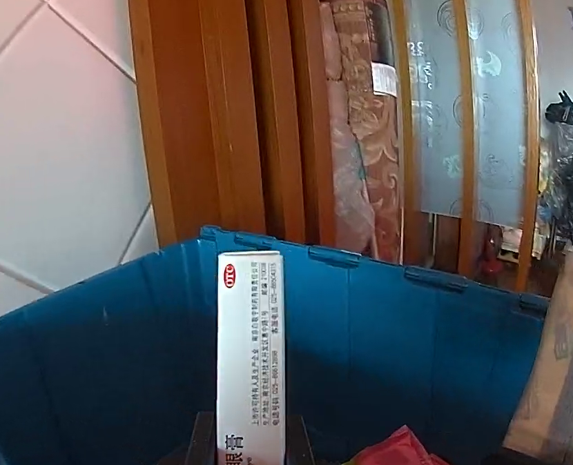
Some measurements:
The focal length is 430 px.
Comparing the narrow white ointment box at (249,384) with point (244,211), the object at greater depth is point (244,211).
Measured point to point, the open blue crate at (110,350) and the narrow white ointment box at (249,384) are 44.0 cm apart.
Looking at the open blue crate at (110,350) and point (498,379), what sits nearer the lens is point (498,379).
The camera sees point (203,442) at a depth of 9.0 cm.
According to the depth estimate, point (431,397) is 39.8 cm from the camera.
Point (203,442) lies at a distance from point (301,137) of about 94.1 cm.
